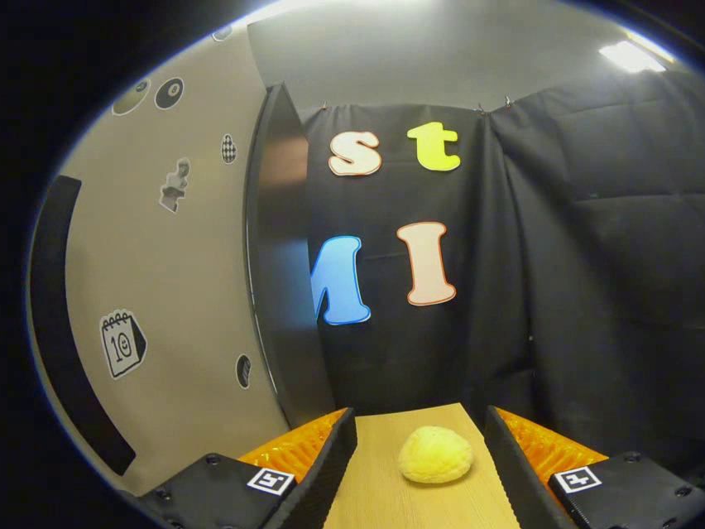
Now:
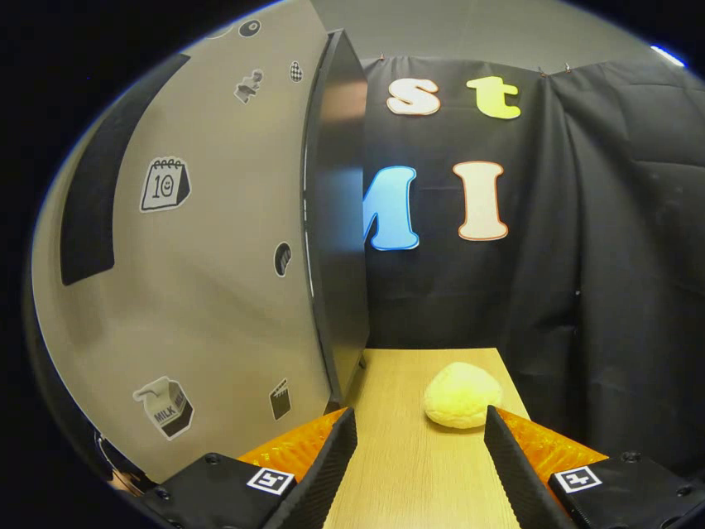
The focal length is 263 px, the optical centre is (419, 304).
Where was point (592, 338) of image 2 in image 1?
[551, 379]
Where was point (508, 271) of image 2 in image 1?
[460, 329]
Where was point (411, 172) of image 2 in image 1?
[356, 242]
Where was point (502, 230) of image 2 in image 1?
[450, 291]
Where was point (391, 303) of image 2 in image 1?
[351, 372]
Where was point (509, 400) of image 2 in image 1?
[479, 452]
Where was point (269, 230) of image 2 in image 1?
[229, 347]
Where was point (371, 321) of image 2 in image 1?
[335, 395]
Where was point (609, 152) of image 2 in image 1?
[550, 196]
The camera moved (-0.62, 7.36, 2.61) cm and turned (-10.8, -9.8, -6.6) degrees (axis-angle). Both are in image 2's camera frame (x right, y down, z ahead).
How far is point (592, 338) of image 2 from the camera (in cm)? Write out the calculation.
Match in image 1: (551, 379)
Lens distortion: too large to triangulate
Estimated depth ≈ 66.7 cm
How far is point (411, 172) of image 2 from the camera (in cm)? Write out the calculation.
Match in image 1: (356, 242)
Lens distortion: too large to triangulate
Estimated depth ≈ 69.4 cm
